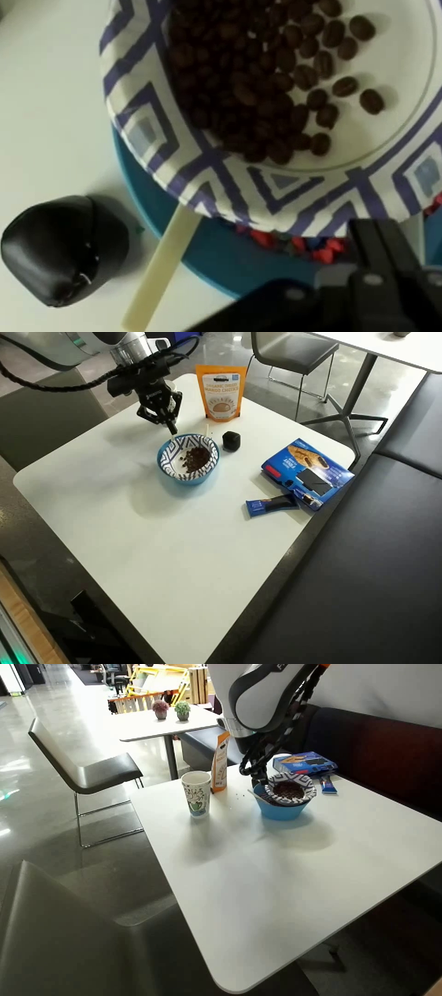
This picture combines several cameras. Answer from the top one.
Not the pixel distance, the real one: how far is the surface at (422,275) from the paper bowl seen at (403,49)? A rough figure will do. ~116mm
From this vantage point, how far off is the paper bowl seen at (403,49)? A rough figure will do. ~213mm
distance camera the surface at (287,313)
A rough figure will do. ~110mm
